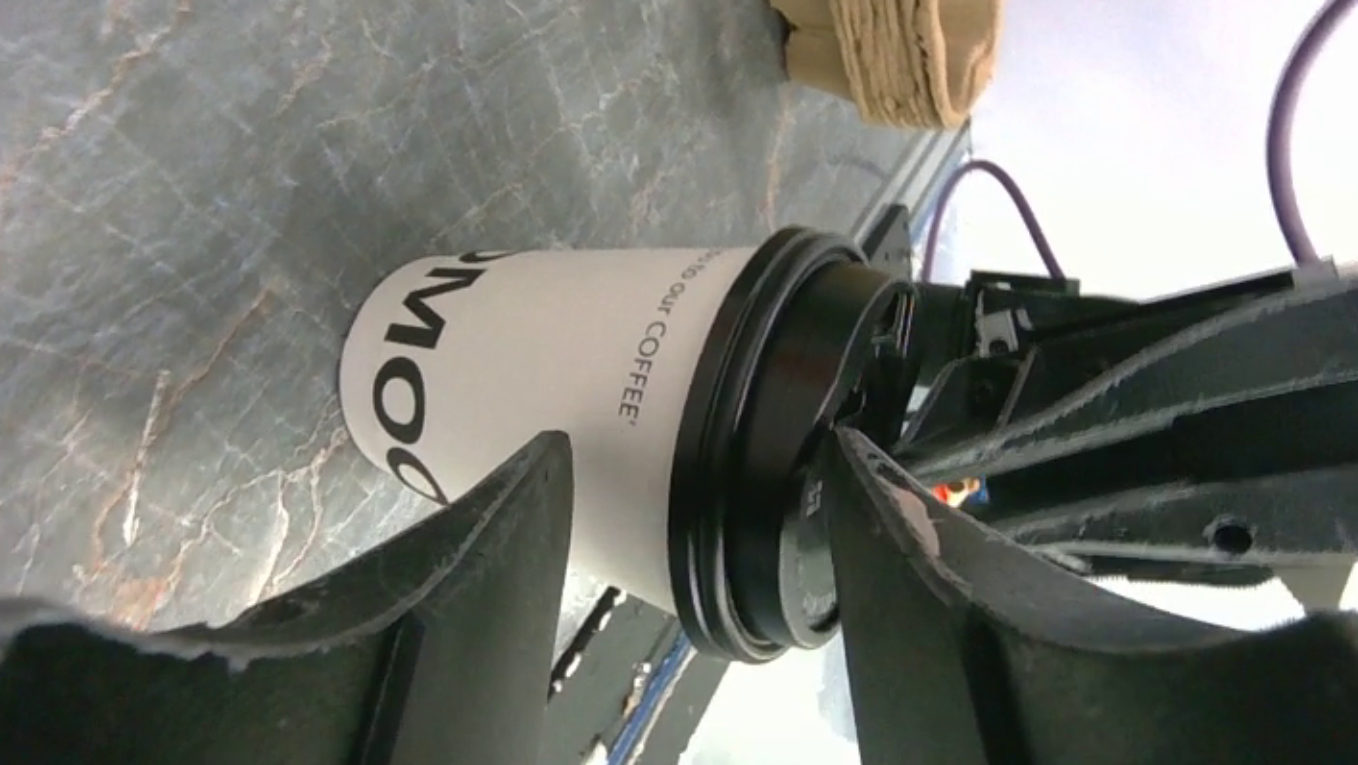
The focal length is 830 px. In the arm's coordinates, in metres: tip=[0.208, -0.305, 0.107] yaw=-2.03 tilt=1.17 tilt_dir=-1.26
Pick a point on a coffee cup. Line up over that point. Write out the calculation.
Coffee cup: pixel (533, 358)
Going straight down, the gripper lands at: (678, 441)
Offset right in the picture ≈ 0.002 m
Offset up in the picture ≈ 0.011 m
Picture right, in the arm's axes = (cos(yaw), sin(yaw)) = (cos(-2.03), sin(-2.03)) = (-0.443, -0.896)
Picture up, in the arm's axes = (-sin(yaw), cos(yaw)) = (0.896, -0.443)
Move = offset right × picture right + offset up × picture up = 0.002 × (-0.443, -0.896) + 0.011 × (0.896, -0.443) = (0.009, -0.007) m
New position = tip + move = (0.208, -0.305) + (0.009, -0.007) = (0.217, -0.312) m
Length of the move = √(0.009² + (-0.007)²) = 0.011 m
Lined up before the move (within 0.02 m)? 0.011 < 0.02, so yes
